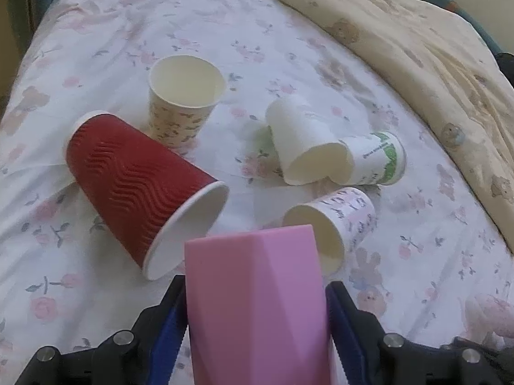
<question>Suppose the image is mirrored across its vertical midline. Is the patterned cup at pixel (341, 218) then right or left of centre?</question>
<answer>left</answer>
<question>Suppose you list the objects from nearest to farthest relative to the camera. Is the red cup at pixel (153, 199) listed later than the plain white cup at pixel (308, 150)?</question>
<answer>no</answer>
<question>Wedging a spacer between the plain white cup at pixel (308, 150) and the red cup at pixel (153, 199), should it be placed just left or right of the plain white cup at pixel (308, 150) in the image?</question>
<answer>left</answer>
<question>In the camera's image, would moving the patterned cup at pixel (341, 218) straight to the right head it toward the red cup at pixel (153, 199)?</question>
<answer>no</answer>
<question>Pulled directly away from the camera, would the plain white cup at pixel (308, 150) lead the way ahead of the red cup at pixel (153, 199)?</question>
<answer>yes</answer>
